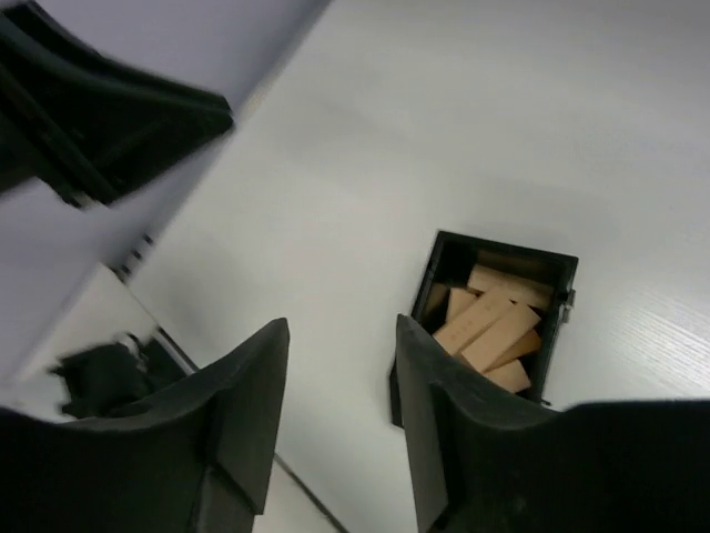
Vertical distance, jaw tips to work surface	0.297 m.
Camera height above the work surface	0.430 m.
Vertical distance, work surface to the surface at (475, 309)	0.037 m.
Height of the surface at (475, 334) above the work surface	0.036 m.
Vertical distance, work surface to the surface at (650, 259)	0.000 m.
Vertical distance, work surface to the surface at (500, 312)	0.036 m.
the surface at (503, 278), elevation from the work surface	0.029 m.
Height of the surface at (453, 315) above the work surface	0.029 m.
